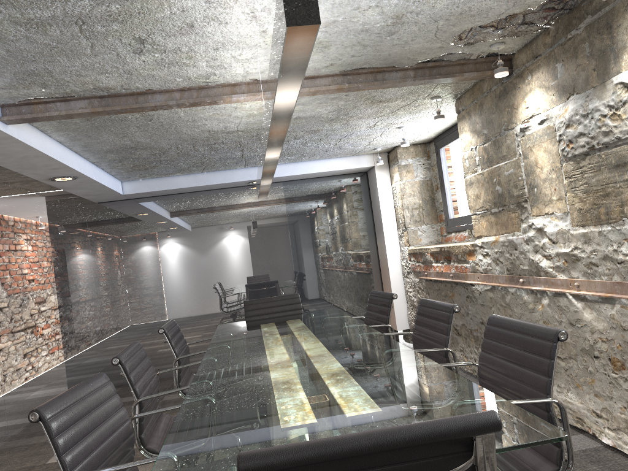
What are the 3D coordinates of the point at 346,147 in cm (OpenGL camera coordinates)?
(32, 87, -539)

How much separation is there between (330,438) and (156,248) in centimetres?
541

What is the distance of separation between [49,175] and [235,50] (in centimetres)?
236

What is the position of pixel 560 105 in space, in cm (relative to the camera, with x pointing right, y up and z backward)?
(126, 66, -278)

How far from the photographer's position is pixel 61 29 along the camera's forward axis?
2.11 m

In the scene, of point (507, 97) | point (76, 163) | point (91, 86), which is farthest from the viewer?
point (76, 163)

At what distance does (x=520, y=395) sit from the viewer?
175 centimetres

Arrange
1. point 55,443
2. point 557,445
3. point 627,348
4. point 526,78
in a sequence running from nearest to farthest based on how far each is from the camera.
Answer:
point 55,443
point 557,445
point 627,348
point 526,78

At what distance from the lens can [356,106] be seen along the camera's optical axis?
3.87 meters

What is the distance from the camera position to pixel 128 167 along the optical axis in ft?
16.2

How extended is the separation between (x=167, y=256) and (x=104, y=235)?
710 millimetres

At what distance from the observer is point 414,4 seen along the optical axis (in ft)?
7.59

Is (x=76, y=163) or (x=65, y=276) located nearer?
(x=76, y=163)

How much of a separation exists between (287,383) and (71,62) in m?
1.71

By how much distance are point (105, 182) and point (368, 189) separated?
9.49 ft

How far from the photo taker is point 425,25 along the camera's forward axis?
256cm

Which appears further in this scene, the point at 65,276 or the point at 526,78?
the point at 65,276

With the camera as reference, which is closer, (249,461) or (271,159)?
(249,461)

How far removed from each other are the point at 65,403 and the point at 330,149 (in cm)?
413

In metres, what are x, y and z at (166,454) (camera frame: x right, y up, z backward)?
(-0.37, -0.55, -1.36)

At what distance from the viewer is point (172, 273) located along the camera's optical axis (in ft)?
19.9

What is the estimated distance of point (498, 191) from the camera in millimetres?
3523

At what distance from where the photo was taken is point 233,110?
3569mm
